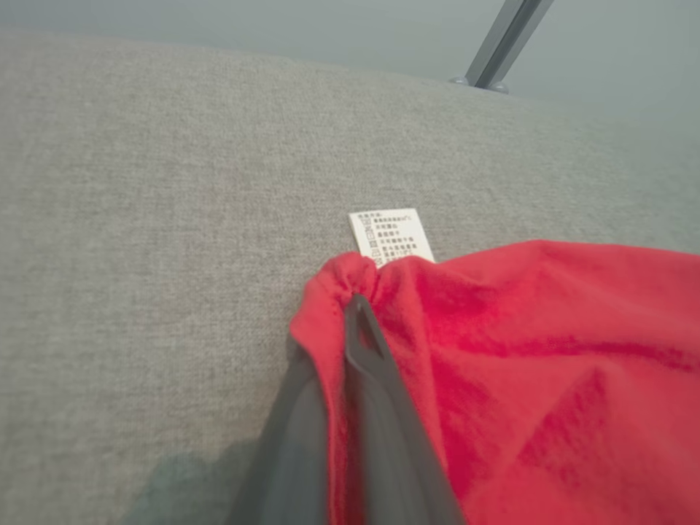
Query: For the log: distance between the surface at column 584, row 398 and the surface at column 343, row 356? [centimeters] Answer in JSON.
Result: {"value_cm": 7.4}
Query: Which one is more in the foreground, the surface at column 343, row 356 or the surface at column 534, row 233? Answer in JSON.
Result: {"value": "surface at column 343, row 356"}
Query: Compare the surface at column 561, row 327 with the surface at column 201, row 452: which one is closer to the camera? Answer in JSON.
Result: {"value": "surface at column 201, row 452"}
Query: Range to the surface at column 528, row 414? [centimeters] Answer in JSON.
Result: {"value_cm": 9.4}
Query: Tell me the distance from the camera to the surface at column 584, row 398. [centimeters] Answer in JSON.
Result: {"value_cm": 10.1}
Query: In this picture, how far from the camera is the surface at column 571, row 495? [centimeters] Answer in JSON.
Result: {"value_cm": 8.6}
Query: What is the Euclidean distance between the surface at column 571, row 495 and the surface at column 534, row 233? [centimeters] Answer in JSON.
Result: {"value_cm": 10.4}
